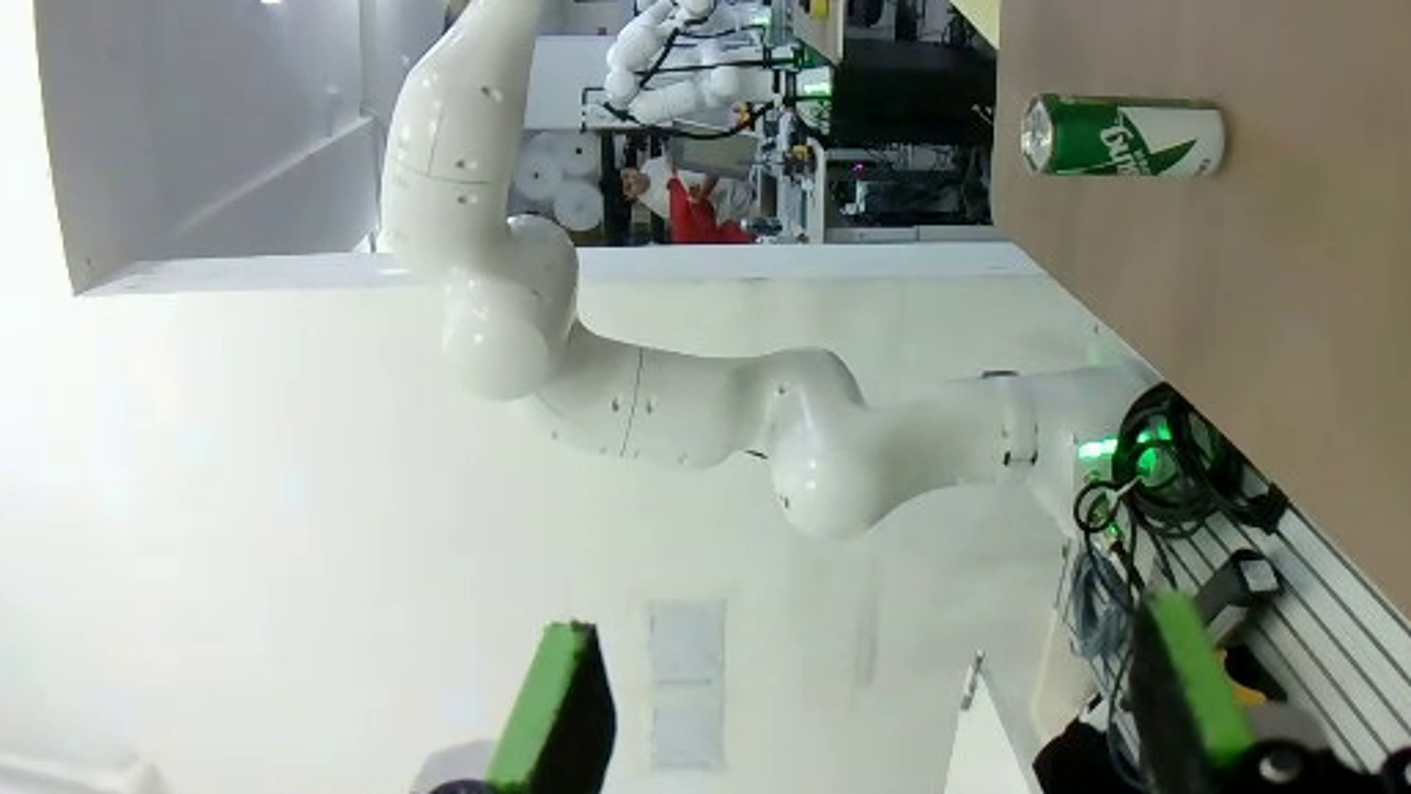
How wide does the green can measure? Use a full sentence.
The green can measures 0.048 m across.
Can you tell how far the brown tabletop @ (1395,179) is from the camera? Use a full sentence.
Judging by eye, the brown tabletop is 0.432 m from the camera.
